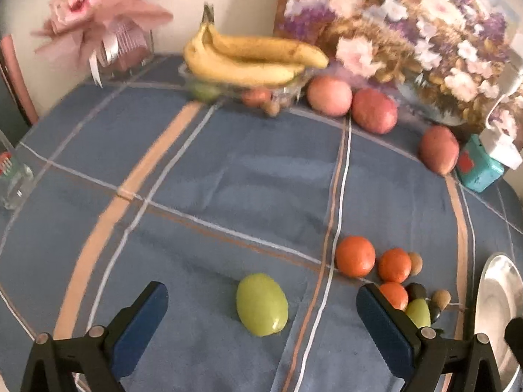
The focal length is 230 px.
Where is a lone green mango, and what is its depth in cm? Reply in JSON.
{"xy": [262, 304], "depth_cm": 15.0}
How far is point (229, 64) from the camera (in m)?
0.253
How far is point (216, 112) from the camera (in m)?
0.290
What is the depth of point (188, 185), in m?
0.227
